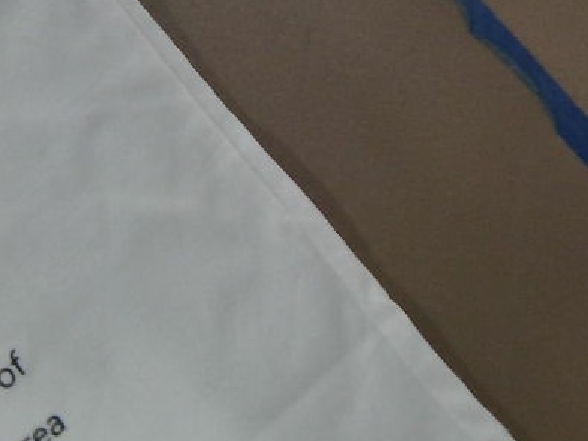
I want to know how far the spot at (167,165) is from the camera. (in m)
The spot at (167,165) sits about 0.225 m away.
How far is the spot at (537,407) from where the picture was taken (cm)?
20.4 cm from the camera.
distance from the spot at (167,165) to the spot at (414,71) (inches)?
Straight line: 3.3 in.
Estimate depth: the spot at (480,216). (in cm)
The spot at (480,216) sits about 20.8 cm away.
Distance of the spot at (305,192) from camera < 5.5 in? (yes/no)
No.
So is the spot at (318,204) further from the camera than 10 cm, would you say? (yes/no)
Yes.
